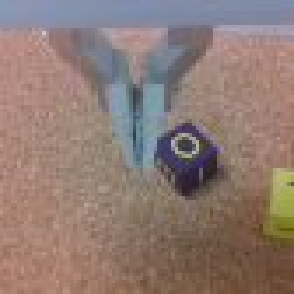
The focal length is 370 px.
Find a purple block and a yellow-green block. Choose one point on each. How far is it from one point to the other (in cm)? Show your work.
Purple block: pixel (183, 155), depth ≈ 25.9 cm
Yellow-green block: pixel (278, 222), depth ≈ 23.6 cm
Difference in the image plane ≈ 7.1 cm
Depth difference = 25.9 − 23.6 = 2.3 cm
Total distance = √(difference in the image plane² + depth difference²) = √(7.1² + 2.3²) = 7.5 cm
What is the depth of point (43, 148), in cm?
31.3
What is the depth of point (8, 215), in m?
0.282
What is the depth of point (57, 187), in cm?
29.2
